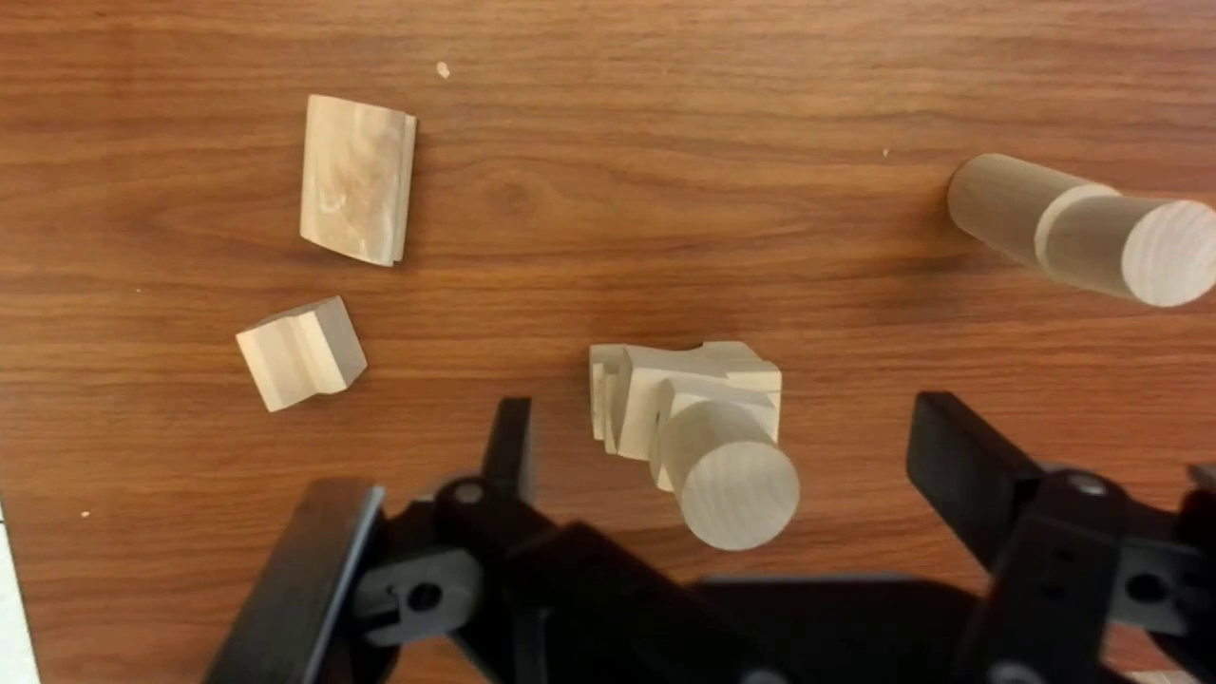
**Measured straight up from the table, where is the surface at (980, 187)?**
2.0 cm

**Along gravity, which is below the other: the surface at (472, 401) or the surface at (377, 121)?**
The surface at (472, 401)

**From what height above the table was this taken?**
27.1 cm

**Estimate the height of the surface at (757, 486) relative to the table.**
12.1 cm

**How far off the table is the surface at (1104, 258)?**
8.5 cm

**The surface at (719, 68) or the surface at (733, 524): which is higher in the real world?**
The surface at (733, 524)

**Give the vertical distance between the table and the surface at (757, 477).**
12.1 cm

